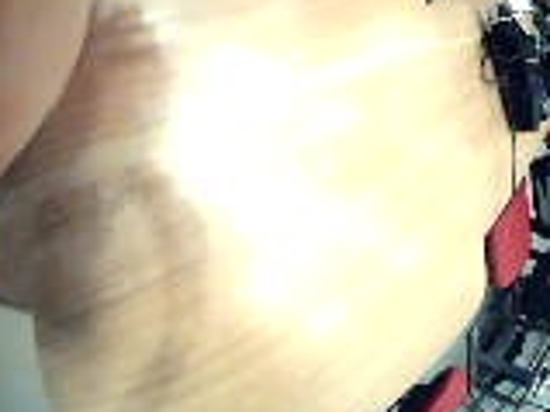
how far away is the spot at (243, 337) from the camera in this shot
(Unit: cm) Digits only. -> 15.8
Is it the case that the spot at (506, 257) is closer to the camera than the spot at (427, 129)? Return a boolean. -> false
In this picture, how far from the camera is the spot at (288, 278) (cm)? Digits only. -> 15.9
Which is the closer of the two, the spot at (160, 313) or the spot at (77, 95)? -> spot at (77, 95)
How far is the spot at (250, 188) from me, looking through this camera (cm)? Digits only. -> 13.9
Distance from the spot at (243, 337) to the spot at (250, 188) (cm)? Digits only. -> 9.1
